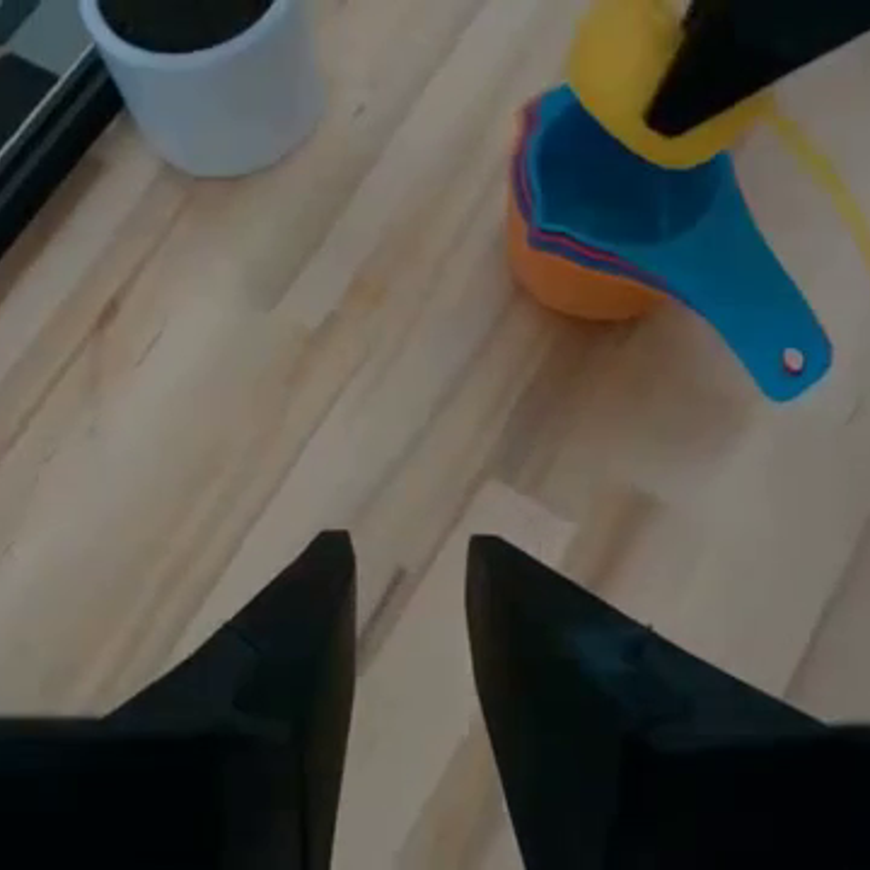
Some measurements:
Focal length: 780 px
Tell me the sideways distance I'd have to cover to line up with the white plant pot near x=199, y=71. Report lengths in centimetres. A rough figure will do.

7 centimetres left

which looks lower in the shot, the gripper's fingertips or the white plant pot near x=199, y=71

the gripper's fingertips

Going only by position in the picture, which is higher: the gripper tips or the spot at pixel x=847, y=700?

the gripper tips

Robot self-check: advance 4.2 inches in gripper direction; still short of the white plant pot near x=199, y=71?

yes

